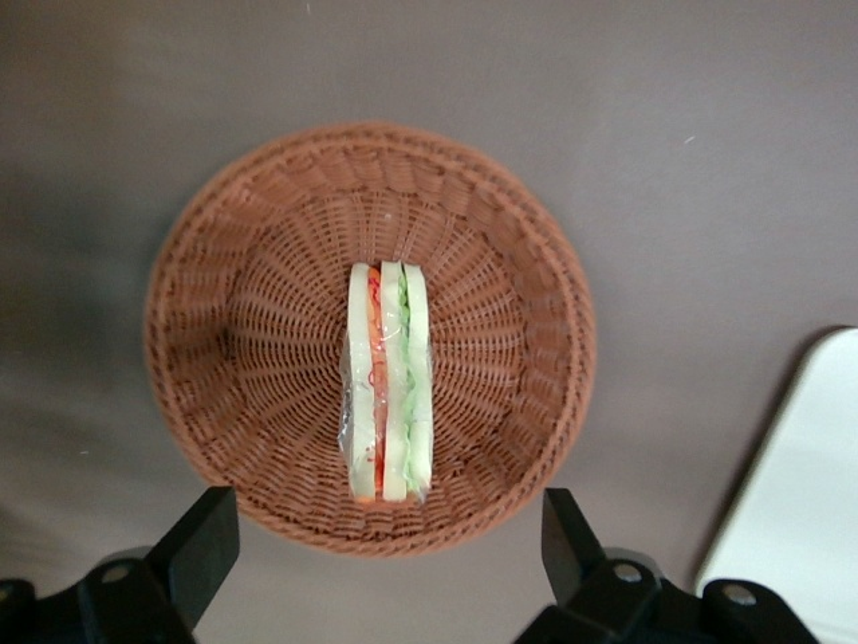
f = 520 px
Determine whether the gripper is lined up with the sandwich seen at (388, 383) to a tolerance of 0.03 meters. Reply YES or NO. YES.
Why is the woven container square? It isn't square; it's round
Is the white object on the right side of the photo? Yes, at the right edge
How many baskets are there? One
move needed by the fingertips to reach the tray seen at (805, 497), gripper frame The fingertips will meet the tray seen at (805, 497) after a gripper-frame move of 0.307 meters to the right, 0.119 meters down and 0.225 meters forward.
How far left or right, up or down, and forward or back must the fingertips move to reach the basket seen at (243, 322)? The arm brings its fingertips to the basket seen at (243, 322) by translating the gripper 0.123 meters to the left, 0.021 meters up and 0.218 meters forward.
